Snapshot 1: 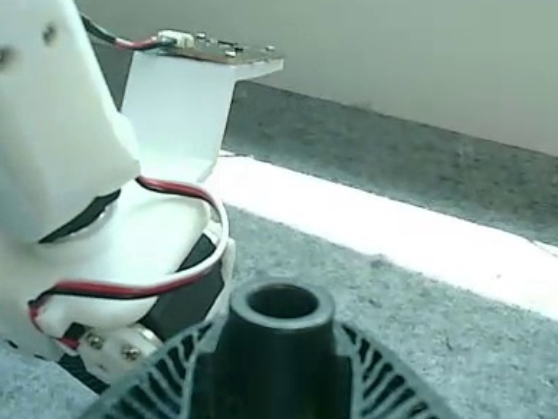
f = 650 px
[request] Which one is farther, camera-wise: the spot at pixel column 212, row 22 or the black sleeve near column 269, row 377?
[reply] the spot at pixel column 212, row 22
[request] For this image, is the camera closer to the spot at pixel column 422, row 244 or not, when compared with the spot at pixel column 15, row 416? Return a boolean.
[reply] false
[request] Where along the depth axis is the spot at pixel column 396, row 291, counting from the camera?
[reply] 32.8cm
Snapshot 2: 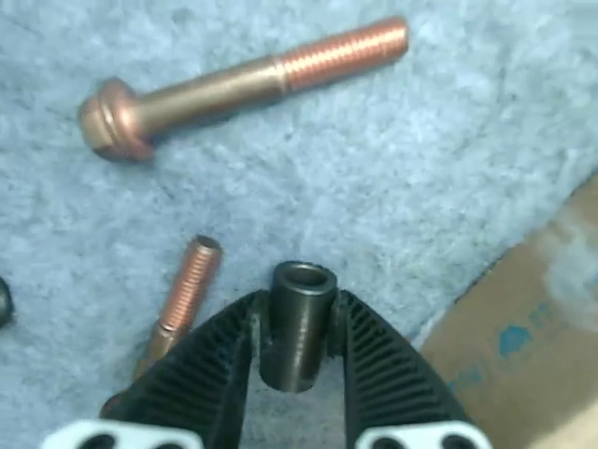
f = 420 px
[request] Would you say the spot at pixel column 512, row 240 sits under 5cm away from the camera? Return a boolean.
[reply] false
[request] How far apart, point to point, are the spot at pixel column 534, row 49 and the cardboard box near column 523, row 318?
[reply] 6.4cm
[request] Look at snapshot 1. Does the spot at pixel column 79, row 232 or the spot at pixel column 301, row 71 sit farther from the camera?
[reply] the spot at pixel column 301, row 71
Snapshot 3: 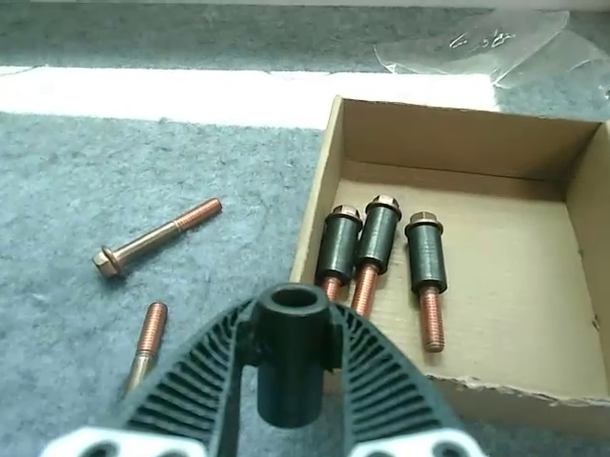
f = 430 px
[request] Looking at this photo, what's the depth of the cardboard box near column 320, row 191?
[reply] 20.8cm
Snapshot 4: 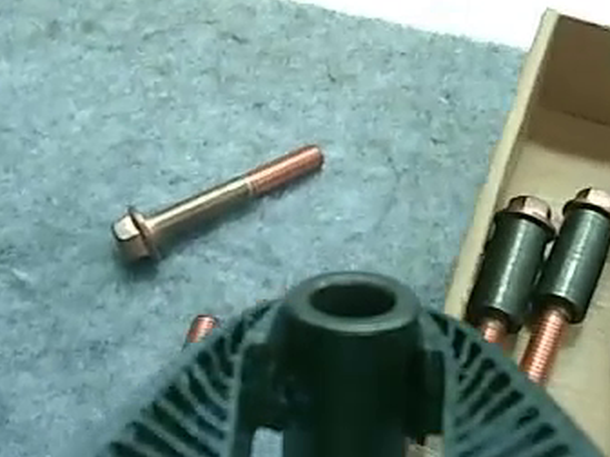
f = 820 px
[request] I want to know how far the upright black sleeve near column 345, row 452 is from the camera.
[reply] 12.2cm
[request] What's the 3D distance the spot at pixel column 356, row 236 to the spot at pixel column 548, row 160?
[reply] 7.8cm
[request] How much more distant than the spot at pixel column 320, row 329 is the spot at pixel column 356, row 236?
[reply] 16.8cm
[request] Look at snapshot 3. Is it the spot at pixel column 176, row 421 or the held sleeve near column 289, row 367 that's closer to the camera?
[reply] the spot at pixel column 176, row 421
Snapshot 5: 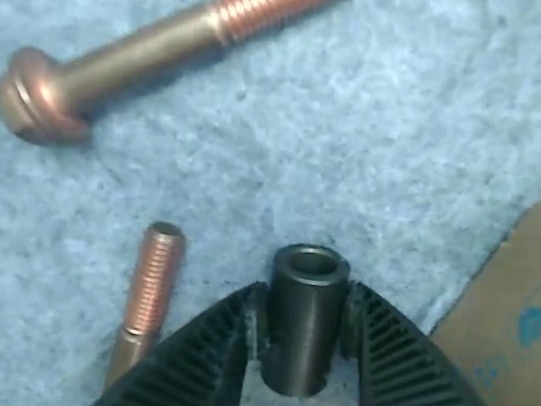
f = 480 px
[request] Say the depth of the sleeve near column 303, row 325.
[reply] 10.9cm
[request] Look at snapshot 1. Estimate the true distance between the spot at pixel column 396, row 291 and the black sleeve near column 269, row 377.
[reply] 22.1cm
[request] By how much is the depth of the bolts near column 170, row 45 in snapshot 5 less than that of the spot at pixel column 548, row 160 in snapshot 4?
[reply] 20.0cm
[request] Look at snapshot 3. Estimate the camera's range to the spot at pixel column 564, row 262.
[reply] 23.8cm
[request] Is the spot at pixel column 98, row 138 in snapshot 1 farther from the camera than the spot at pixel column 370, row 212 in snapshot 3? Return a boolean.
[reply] false
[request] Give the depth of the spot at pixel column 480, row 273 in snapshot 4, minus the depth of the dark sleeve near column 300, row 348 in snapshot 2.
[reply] 14.5cm
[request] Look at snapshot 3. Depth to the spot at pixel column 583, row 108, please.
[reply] 31.9cm
